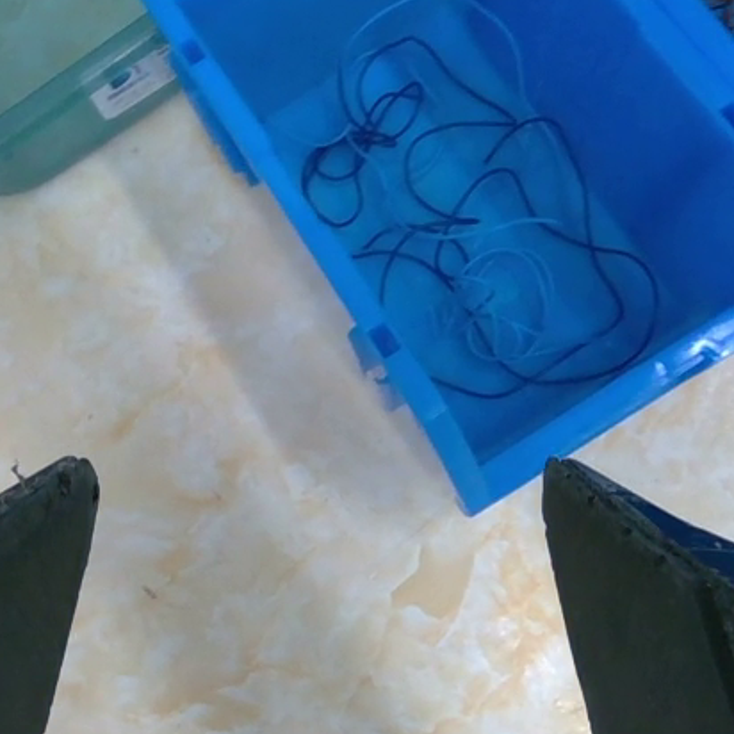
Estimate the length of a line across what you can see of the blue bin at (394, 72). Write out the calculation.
Physical size ≈ 16.0 cm
Opposite edges: (312, 252), (693, 2)
Apparent size = √((693 − 312)² + (252 − 2)²) = 456 px
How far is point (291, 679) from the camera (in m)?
0.353
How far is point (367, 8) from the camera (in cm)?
36.0
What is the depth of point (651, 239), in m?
0.342
